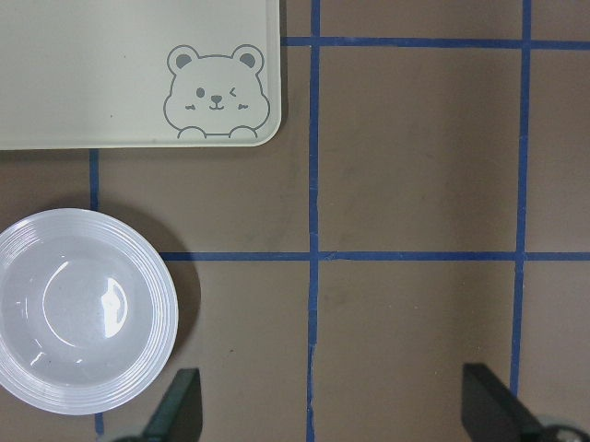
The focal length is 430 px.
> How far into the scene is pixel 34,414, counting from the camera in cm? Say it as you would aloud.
Forty-nine centimetres
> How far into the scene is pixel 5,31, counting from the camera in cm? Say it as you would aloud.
Forty-six centimetres
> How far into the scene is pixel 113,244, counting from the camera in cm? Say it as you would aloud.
Forty-six centimetres
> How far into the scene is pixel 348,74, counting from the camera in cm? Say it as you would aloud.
Forty-eight centimetres
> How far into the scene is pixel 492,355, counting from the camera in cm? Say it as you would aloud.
Fifty centimetres
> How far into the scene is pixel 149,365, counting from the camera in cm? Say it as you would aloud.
Forty-seven centimetres
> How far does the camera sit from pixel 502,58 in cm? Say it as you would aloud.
Forty-eight centimetres
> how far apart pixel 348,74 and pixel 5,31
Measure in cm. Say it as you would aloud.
Thirty-eight centimetres
